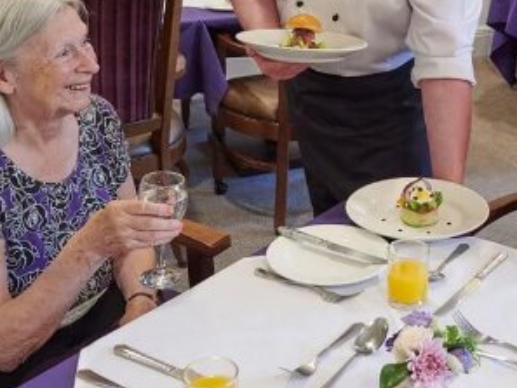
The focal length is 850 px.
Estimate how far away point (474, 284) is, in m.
1.31
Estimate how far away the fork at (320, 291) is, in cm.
129.4
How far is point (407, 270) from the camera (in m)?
1.26
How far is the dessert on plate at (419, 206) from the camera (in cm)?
150.0
